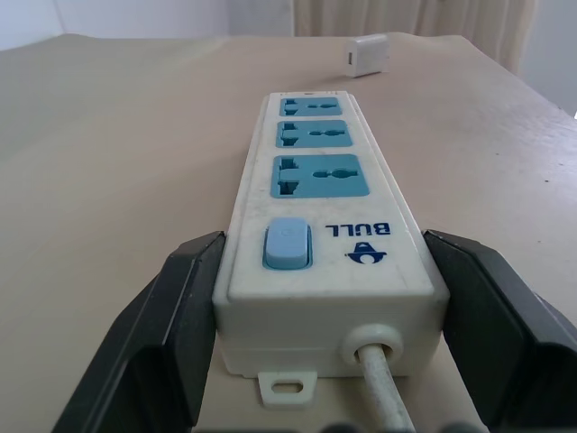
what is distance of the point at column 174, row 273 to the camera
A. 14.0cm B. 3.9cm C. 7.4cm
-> C. 7.4cm
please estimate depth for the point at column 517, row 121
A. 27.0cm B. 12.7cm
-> A. 27.0cm
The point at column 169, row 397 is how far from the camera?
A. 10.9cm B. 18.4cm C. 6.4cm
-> C. 6.4cm
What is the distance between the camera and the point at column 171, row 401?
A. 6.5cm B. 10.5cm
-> A. 6.5cm
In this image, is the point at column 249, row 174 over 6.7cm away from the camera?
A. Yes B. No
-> A. Yes
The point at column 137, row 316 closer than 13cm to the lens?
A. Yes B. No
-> A. Yes
